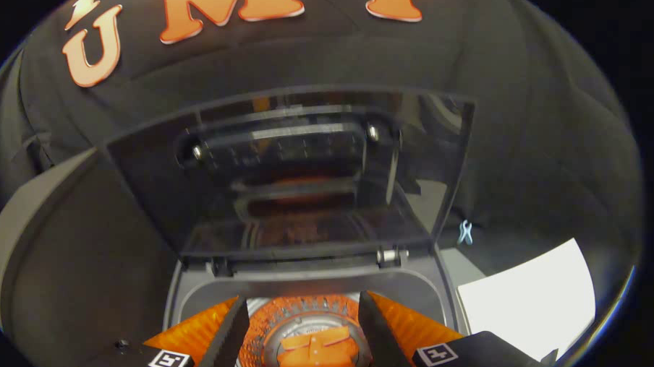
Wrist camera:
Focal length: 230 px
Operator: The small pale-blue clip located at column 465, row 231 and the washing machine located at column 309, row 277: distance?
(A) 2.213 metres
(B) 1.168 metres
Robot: (B) 1.168 metres
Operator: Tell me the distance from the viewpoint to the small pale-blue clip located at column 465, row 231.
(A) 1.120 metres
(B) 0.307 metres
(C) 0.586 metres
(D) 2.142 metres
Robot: (A) 1.120 metres
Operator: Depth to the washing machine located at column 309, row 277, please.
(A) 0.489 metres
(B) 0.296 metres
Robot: (B) 0.296 metres
